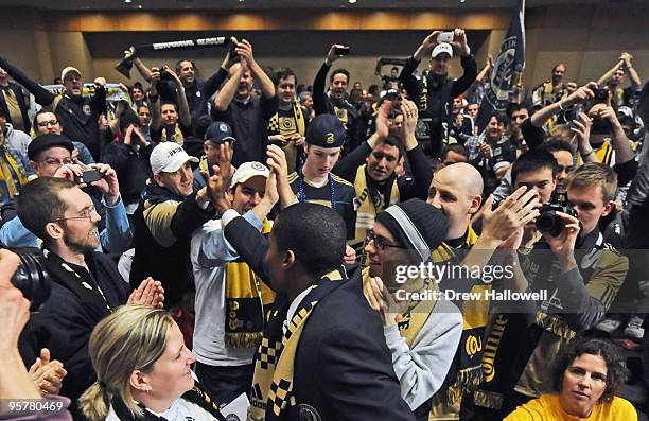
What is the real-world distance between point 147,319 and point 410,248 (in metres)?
0.86

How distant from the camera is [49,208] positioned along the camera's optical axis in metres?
1.97

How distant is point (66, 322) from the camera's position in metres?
1.77

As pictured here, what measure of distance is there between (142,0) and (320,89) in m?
10.1

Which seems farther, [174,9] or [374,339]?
[174,9]

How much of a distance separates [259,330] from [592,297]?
4.84ft

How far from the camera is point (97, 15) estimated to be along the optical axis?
14.5m

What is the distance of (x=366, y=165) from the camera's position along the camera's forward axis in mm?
3543

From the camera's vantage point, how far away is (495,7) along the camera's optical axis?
14898 mm

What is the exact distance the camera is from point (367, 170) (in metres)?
3.48

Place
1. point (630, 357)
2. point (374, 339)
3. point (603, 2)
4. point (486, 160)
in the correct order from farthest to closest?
point (603, 2) > point (486, 160) > point (630, 357) > point (374, 339)

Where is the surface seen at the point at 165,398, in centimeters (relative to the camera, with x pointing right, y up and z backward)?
(-48, -57, -156)

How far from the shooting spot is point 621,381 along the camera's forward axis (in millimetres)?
2227

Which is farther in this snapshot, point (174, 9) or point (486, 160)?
point (174, 9)

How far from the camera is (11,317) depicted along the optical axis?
1173 mm

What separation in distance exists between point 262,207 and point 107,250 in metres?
1.19

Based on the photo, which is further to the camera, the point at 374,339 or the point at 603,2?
the point at 603,2

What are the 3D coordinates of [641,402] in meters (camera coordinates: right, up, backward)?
(1.74, -1.06, -2.84)

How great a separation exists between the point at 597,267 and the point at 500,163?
2518 mm

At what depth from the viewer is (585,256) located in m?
2.19

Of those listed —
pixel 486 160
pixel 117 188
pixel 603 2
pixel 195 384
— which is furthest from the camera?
pixel 603 2

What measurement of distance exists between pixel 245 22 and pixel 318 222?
1424cm

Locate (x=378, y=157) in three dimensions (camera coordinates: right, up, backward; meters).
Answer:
(0.35, 0.35, -3.40)
